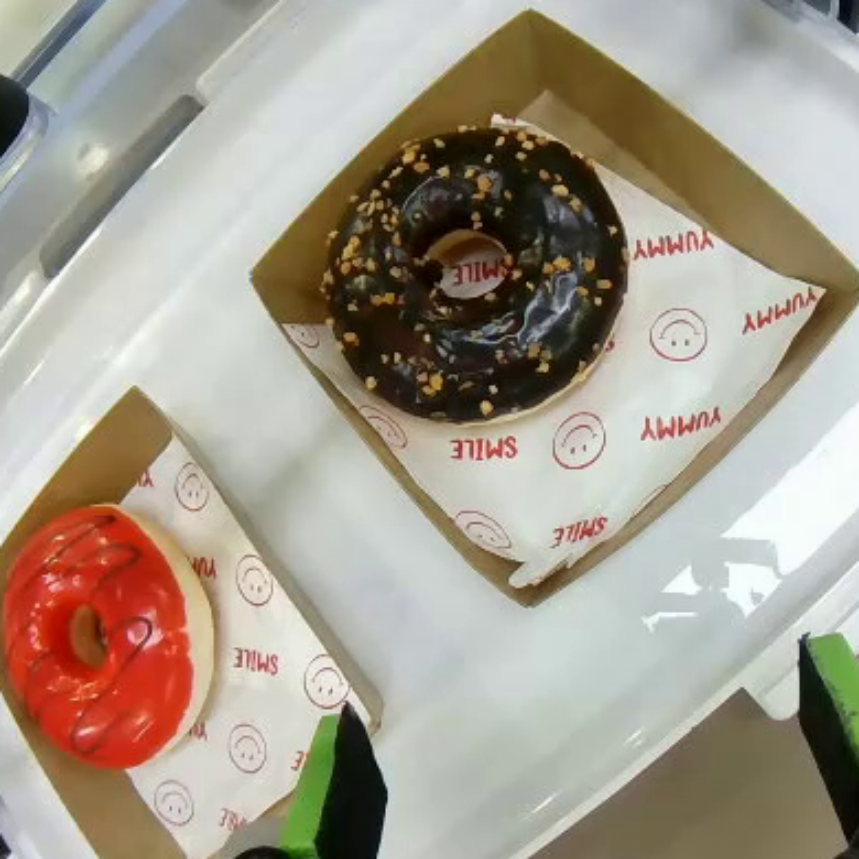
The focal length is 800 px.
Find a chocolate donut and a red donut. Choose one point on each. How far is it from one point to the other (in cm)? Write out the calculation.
Chocolate donut: pixel (439, 355), depth ≈ 22.4 cm
Red donut: pixel (106, 609), depth ≈ 24.6 cm
Offset across the image ≈ 14.3 cm
Depth offset = 24.6 − 22.4 = 2.2 cm
Straight-line distance = √(offset across the image² + depth offset²) = √(14.3² + 2.2²) = 14.5 cm
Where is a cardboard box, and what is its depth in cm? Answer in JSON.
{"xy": [536, 73], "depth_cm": 24.4}
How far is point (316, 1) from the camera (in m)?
0.283
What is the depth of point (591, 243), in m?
0.222
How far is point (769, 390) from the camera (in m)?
0.220
